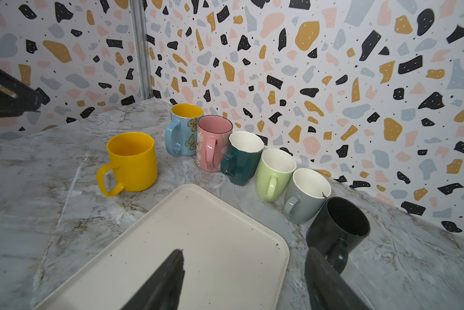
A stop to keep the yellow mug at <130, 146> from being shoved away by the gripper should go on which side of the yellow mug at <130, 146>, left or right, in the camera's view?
Left.
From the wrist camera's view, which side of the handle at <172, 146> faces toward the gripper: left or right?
Right.
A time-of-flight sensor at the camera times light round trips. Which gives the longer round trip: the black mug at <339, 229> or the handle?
The handle.
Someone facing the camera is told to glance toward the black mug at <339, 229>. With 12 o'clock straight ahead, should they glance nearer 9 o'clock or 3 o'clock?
9 o'clock.
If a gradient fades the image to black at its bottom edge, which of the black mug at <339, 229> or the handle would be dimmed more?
The black mug.
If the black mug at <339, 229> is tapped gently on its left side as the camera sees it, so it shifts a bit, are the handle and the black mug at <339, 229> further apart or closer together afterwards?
Further apart.
